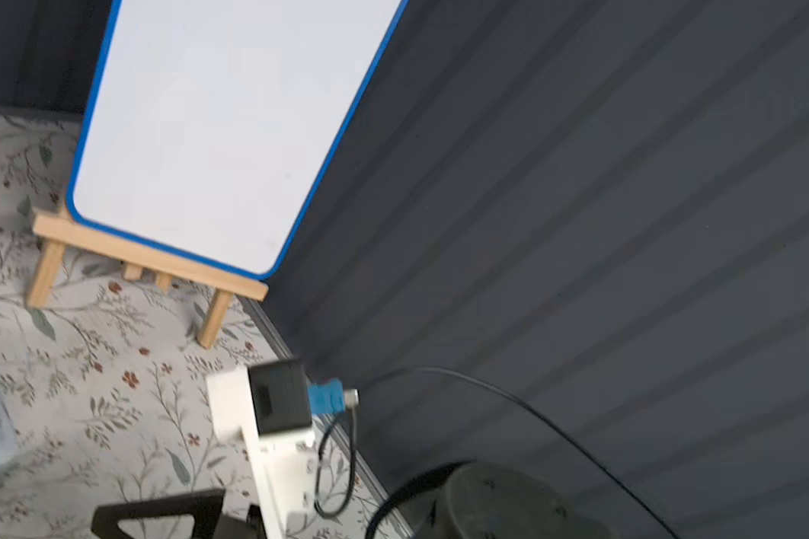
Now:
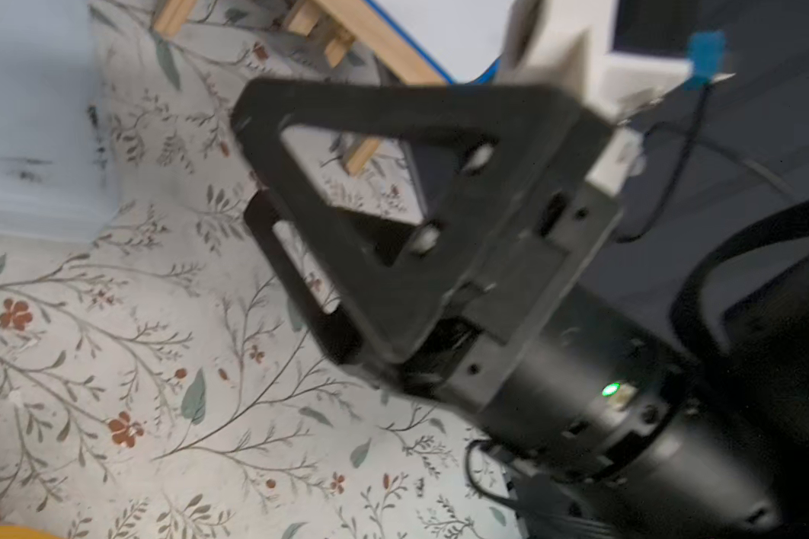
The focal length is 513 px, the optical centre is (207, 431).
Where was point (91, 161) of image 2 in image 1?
out of view
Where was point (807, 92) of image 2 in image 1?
[494, 220]
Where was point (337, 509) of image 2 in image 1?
out of view
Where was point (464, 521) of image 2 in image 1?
out of view
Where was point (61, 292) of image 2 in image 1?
out of view
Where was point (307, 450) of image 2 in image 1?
out of view
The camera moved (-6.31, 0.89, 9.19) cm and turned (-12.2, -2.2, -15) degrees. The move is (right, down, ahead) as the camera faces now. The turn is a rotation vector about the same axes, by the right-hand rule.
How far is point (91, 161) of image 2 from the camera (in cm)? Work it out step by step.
Same point in image 1: out of view, so can't triangulate
Depth ≈ 25.2 cm
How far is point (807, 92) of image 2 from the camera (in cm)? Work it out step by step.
Same point in image 1: (494, 220)
Lens distortion: small, but non-square pixels can throw off triangulation
Depth ≈ 35.6 cm
